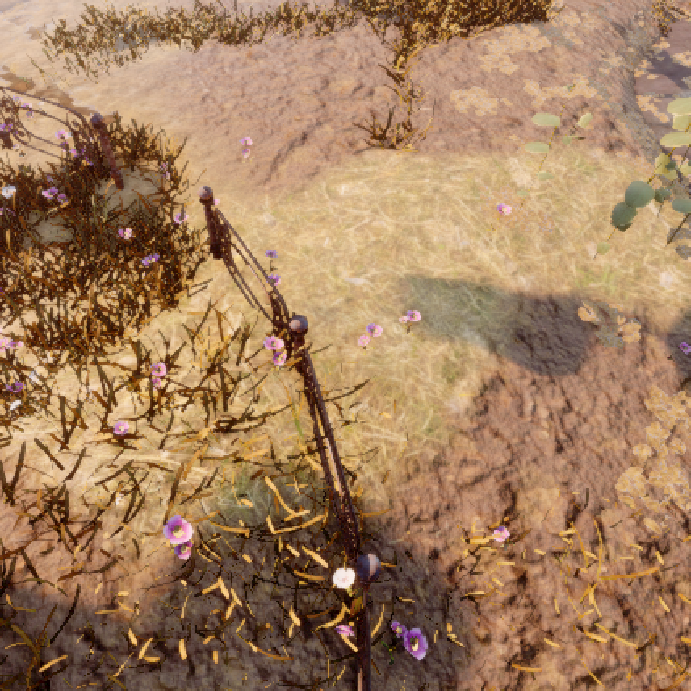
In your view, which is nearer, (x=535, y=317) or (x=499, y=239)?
(x=535, y=317)

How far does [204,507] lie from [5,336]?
292cm

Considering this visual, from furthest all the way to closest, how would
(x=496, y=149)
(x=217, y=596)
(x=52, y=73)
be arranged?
1. (x=52, y=73)
2. (x=496, y=149)
3. (x=217, y=596)

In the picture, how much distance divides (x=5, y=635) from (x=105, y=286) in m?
3.53

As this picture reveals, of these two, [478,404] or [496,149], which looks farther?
[496,149]

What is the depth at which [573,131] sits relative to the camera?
8.07 m

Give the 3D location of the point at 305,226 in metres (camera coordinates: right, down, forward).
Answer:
(-0.50, -1.43, 6.37)

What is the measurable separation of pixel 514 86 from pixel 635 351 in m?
5.17

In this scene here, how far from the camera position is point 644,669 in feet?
12.8

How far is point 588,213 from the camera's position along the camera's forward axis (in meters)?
7.12

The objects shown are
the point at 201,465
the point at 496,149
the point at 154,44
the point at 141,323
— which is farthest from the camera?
the point at 154,44

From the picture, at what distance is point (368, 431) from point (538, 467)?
162 centimetres

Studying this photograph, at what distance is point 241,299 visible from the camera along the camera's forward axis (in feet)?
17.9

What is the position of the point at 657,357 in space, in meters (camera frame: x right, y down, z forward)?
(3.42, 0.15, 5.90)

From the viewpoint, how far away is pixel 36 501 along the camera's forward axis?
3.49 meters

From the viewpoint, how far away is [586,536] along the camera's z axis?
4461 millimetres

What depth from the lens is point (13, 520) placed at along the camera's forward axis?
3.49 metres

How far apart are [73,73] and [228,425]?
7.69 m

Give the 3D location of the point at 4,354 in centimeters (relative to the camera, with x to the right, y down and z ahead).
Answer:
(-343, 10, 499)

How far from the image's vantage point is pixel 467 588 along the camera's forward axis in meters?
4.26

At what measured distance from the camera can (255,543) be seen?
3790 mm

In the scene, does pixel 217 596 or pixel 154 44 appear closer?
pixel 217 596

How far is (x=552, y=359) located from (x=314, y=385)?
2.99m
